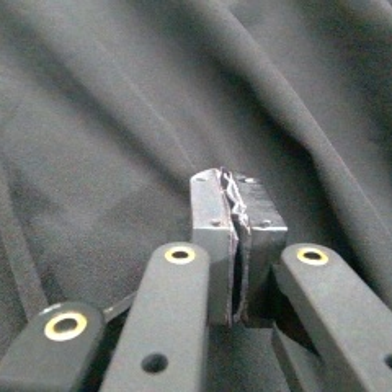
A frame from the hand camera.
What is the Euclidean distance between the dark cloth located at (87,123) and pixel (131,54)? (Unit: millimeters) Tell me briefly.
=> Close to 38 mm.
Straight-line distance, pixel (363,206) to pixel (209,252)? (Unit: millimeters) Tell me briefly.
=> They're about 90 mm apart.
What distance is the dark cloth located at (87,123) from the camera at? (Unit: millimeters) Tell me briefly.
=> Roughly 165 mm from the viewpoint.
